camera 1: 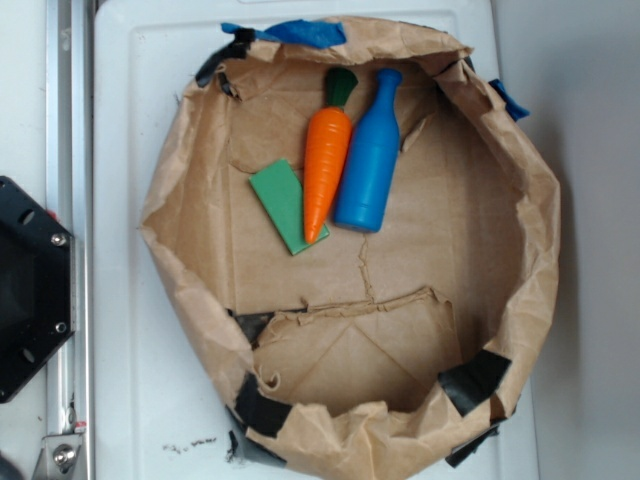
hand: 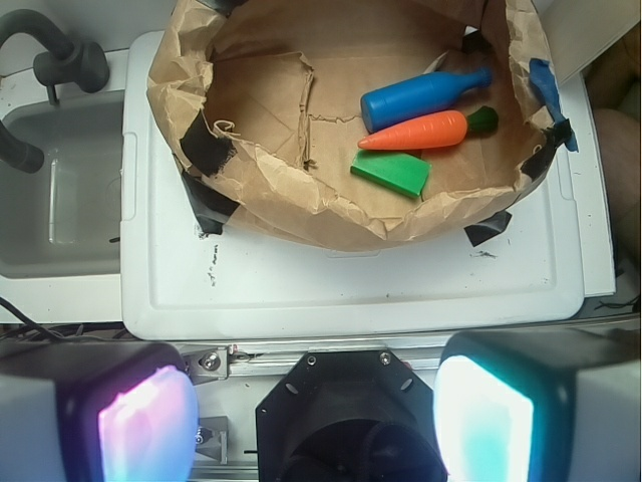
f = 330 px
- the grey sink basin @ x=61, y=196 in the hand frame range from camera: 0.337 meters.
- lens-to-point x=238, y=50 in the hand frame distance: 0.295 meters.
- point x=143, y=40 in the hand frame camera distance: 0.309 meters.
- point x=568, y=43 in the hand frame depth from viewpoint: 0.267 meters.
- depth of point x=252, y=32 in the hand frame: 0.286 meters.
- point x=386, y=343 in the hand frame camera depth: 0.275 meters.
